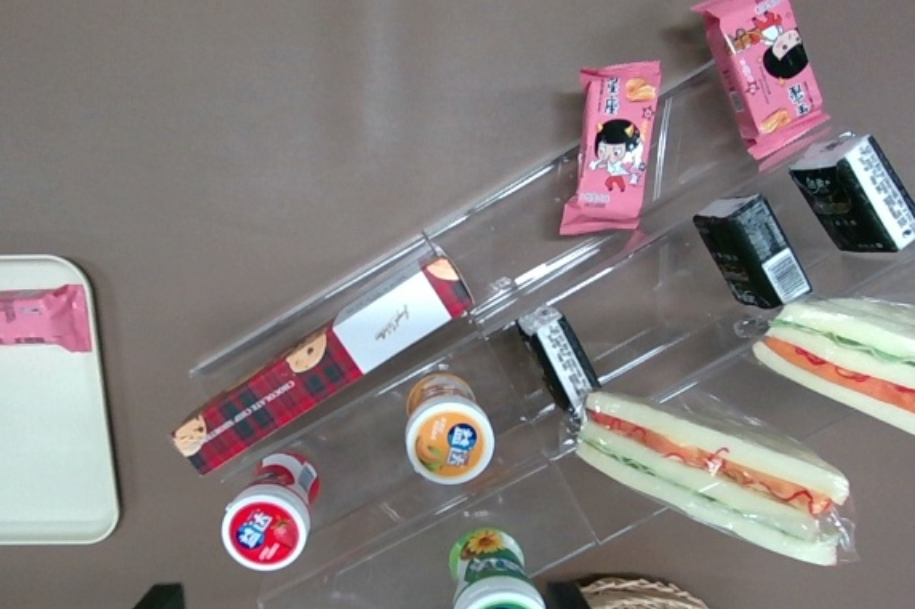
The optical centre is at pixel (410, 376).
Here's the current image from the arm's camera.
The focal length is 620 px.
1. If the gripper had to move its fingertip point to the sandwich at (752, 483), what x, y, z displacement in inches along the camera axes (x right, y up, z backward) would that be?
(7.6, -0.2, -6.8)
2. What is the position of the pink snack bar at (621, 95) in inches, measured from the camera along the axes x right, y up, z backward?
(5.9, 7.9, -17.1)
